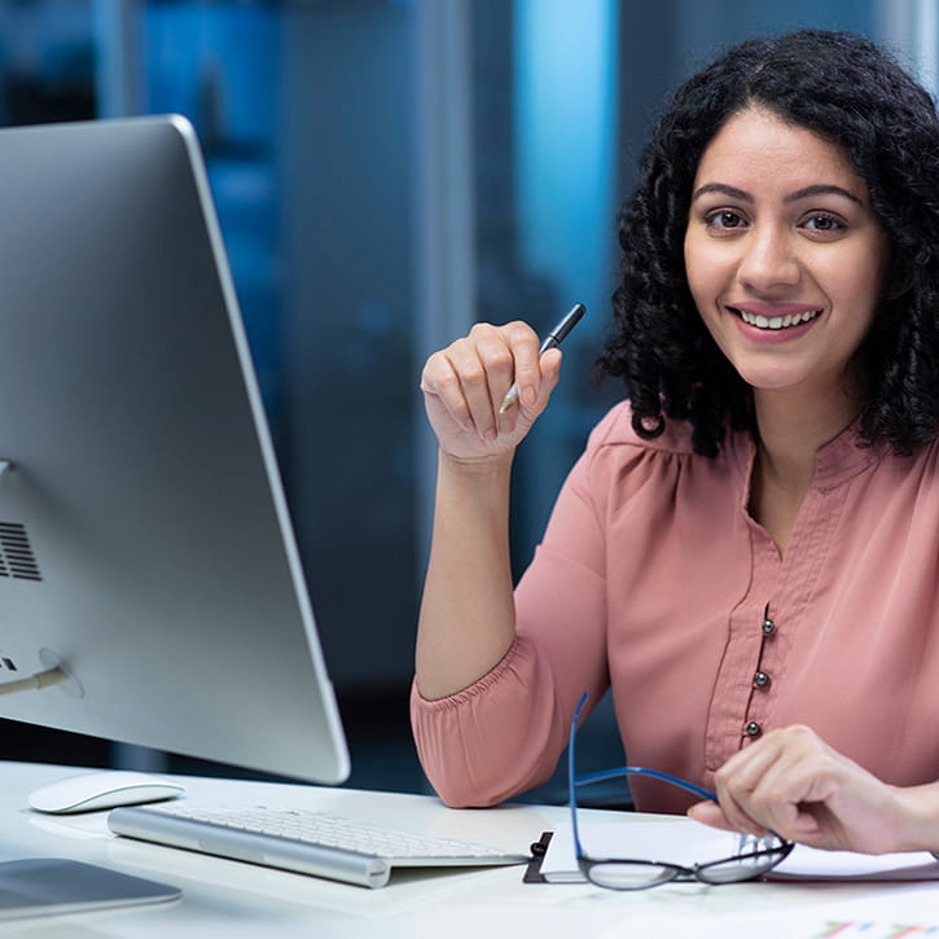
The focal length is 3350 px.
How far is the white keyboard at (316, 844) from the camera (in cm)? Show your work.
Edge pixels: (108, 818), (526, 860)
True size ≈ 28.4 cm
Size in the image = √((526 - 108)² + (860 - 818)²) = 420 px
Depth = focal length · true size / size in the image = 3350 · 28.4 / 420 = 226.5 cm
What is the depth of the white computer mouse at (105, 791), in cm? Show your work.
Edge pixels: (27, 806), (180, 785)
True size ≈ 11.2 cm
Size in the image = √((180 - 27)² + (806 - 785)²) = 154 px
Depth = focal length · true size / size in the image = 3350 · 11.2 / 154 = 243.6 cm
